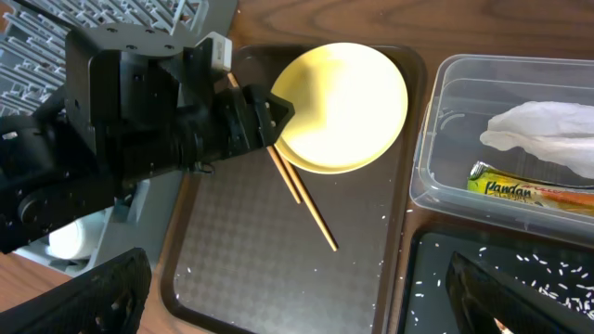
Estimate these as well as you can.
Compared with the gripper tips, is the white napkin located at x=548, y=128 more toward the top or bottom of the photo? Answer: top
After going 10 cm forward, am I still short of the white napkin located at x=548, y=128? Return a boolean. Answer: true
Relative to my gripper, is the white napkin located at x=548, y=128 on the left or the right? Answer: right
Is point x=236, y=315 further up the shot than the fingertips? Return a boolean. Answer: false
